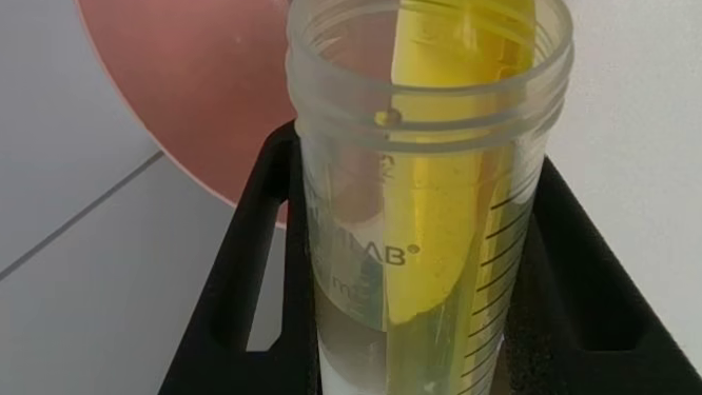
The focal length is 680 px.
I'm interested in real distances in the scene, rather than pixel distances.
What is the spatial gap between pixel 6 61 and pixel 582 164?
0.260 meters

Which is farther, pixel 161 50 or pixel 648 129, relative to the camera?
pixel 161 50

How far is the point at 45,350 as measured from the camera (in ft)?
1.403

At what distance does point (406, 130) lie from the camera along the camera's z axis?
0.082 m

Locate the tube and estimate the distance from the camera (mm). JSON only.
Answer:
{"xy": [350, 213], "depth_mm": 92}

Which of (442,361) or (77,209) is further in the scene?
(77,209)

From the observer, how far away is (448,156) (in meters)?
0.083

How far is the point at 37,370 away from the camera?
430 mm

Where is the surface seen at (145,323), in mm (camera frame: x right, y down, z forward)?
(-155, 95, 518)

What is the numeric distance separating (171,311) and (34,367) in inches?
5.27

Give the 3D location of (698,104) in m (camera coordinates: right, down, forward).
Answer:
(0.117, -0.031, 0.229)

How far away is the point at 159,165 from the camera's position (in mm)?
447

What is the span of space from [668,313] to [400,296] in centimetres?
23.7

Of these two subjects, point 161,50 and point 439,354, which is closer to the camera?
point 439,354

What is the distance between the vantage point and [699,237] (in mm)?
261

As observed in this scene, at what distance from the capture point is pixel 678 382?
73 mm

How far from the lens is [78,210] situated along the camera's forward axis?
1.305 ft

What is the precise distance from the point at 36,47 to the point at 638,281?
29.5 centimetres
